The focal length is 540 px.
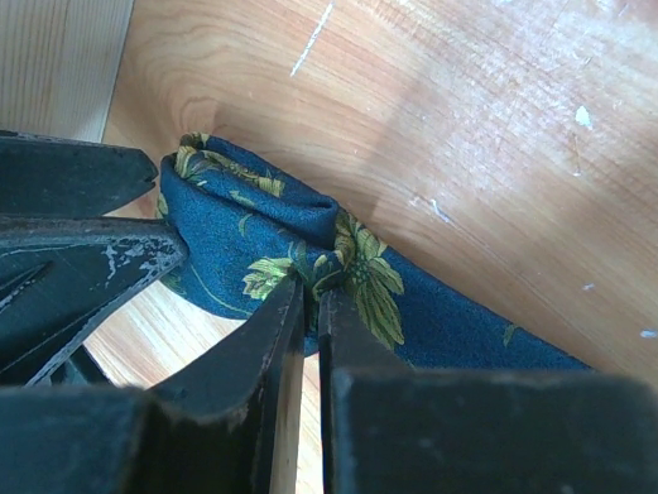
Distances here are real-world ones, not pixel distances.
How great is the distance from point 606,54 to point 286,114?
8.4 centimetres

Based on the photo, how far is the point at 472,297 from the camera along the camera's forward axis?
13.6cm

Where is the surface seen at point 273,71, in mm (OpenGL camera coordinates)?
(-16, 50, -152)

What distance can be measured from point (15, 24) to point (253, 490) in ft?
0.512

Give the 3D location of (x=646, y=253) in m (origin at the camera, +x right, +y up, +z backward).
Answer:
(0.064, -0.001, -0.108)

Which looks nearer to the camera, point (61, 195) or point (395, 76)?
point (395, 76)

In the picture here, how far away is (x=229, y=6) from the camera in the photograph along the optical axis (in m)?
0.154

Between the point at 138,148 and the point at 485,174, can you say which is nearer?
the point at 485,174

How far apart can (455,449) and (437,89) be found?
0.106m

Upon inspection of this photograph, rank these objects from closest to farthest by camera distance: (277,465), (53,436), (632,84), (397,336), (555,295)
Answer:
(53,436) < (277,465) < (632,84) < (555,295) < (397,336)

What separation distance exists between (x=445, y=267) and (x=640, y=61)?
6.3cm

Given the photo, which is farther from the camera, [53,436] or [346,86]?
[346,86]

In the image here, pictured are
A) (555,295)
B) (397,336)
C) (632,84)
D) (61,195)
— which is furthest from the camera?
(61,195)

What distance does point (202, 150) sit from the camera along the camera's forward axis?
16.1cm

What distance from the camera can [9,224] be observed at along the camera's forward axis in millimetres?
131

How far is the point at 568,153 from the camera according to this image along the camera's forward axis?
11.1 cm

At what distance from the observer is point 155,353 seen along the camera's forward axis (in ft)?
0.798

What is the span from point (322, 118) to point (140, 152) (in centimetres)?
7.3

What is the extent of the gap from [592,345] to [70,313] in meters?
0.133

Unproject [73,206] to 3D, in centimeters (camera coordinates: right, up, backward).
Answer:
(-8.6, 1.4, -18.2)

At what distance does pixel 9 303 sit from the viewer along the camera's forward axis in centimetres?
13.8

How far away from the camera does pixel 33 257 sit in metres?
0.134

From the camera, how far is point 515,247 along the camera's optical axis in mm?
125
